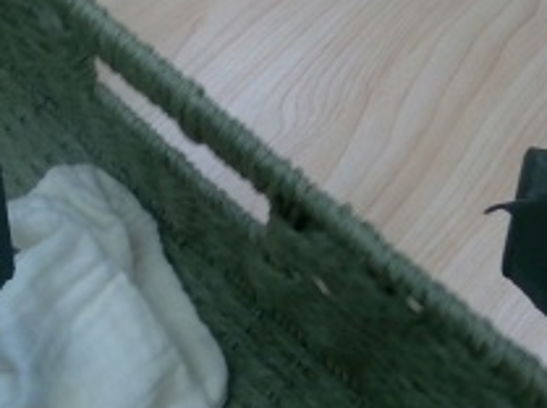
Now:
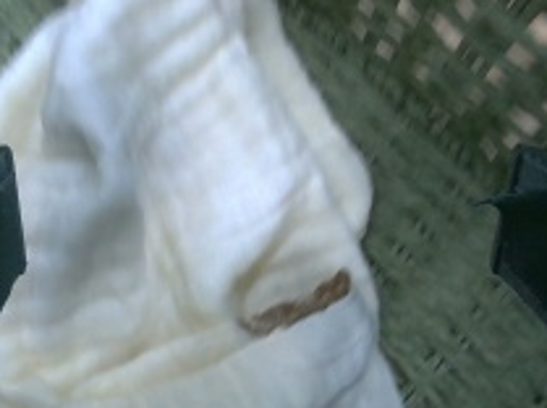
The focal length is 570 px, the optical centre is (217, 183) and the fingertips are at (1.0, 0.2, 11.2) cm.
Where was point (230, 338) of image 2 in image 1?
out of view
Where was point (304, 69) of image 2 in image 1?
[180, 281]
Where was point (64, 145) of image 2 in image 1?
out of view
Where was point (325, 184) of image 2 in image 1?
[189, 370]
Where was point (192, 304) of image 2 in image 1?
out of view
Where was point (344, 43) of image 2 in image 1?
[209, 258]
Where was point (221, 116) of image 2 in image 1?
[109, 331]
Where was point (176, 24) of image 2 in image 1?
[76, 273]
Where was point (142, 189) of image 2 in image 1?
[56, 388]
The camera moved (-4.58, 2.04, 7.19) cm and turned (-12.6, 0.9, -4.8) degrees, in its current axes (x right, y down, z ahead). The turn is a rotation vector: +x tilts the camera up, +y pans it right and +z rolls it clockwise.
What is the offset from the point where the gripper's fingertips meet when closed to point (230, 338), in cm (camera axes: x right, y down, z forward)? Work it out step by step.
Same point in image 1: out of view, so can't triangulate
Depth by eye ≈ 13.5 cm
Right of the camera = (x - centre x) · depth / focal length = (230 - 217) · 13.5 / 570 = 0.3 cm
Down from the camera = (y - centre y) · depth / focal length = (338 - 183) · 13.5 / 570 = 3.7 cm
Offset = (right, down, depth) - fingertips = (0.3, 3.7, 13.5) - (1.0, 0.2, 11.2) = (-0.7, 3.5, 2.3) cm
Between the fingers? no
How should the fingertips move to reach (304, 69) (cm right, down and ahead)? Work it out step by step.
Same point in image 1: (180, 281)
Lens distortion: small
Without the rotation = (180, 281) rotated by (12.6, -0.9, 4.8) degrees = (169, 151)
Disparity in x = 169 - 304 = -135 px
Pixels from centre = 169 - 217 = -48 px
Depth = (focal length · move right - pixels from centre · move ahead) / disparity = (570 · (-4.58) - (-48) · 7.19) / (-135) = (-2610.6 - (-345.12)) / (-135) = -2265.48 / (-135) = 16.8 cm
Right of the camera = (x - centre x) · depth / focal length = (304 - 217) · 16.8 / 570 = 2.6 cm
Down from the camera = (y - centre y) · depth / focal length = (69 - 183) · 16.8 / 570 = -3.4 cm
Offset = (right, down, depth) - fingertips = (2.6, -3.4, 16.8) - (1.0, 0.2, 11.2) = (1.6, -3.6, 5.6) cm
Between the fingers? no
